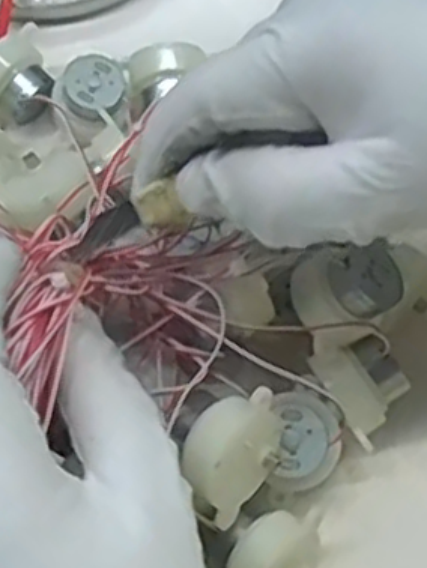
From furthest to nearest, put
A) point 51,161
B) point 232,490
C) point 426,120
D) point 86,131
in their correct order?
point 86,131
point 51,161
point 232,490
point 426,120

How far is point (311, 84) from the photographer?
0.23m

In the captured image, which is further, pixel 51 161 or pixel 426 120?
pixel 51 161

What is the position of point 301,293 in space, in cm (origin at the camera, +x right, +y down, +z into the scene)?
(2.9, 0.3, 30.6)

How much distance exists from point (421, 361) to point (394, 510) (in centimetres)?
5.3

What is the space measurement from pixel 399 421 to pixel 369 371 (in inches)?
1.14

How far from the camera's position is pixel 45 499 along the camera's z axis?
22.9 centimetres

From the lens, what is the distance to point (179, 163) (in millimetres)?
260

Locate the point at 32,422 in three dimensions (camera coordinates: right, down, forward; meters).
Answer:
(-0.045, 0.035, 0.238)

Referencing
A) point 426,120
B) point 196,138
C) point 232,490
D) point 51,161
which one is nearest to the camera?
point 426,120

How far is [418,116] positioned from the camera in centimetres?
22.8

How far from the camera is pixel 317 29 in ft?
0.77

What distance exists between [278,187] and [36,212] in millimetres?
120

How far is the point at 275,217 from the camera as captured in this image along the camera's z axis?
0.793 feet

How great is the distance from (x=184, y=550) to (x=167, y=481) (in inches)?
0.72

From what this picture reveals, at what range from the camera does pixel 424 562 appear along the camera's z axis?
12.19 inches

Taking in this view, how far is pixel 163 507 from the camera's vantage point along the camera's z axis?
245 millimetres

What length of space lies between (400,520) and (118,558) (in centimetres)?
12.1

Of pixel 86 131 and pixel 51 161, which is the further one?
pixel 86 131

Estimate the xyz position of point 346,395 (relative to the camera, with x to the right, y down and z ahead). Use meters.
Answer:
(0.044, 0.037, 0.307)

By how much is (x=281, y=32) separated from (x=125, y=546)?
135 millimetres

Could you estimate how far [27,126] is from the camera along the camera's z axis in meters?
0.39

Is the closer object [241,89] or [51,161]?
[241,89]
